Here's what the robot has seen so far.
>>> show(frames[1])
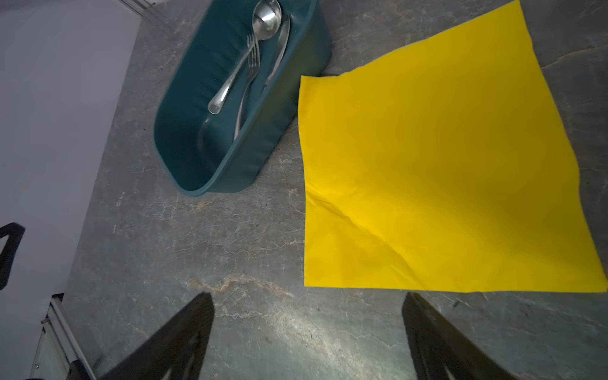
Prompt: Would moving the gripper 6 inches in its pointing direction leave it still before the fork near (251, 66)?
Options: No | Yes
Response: Yes

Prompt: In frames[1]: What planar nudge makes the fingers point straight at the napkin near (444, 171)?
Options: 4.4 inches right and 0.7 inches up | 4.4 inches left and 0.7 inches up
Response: 4.4 inches right and 0.7 inches up

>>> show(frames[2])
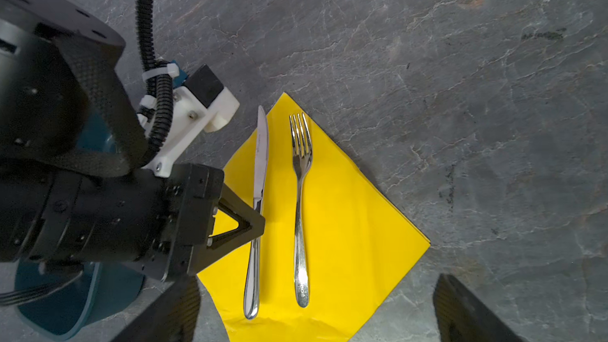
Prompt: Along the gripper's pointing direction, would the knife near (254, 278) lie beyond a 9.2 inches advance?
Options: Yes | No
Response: No

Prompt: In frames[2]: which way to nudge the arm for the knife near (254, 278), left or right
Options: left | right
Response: left

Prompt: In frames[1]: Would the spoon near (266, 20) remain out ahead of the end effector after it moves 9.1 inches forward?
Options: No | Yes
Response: Yes

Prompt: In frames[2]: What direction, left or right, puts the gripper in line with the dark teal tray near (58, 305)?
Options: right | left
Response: left

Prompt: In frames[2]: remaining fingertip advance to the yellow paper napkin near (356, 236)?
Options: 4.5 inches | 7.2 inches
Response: 4.5 inches

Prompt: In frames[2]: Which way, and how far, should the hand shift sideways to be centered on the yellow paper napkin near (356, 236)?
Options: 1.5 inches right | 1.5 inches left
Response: 1.5 inches right

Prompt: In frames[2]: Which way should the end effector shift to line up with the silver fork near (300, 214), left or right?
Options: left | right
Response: left

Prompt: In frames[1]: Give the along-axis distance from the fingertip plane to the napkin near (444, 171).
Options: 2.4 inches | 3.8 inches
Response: 3.8 inches

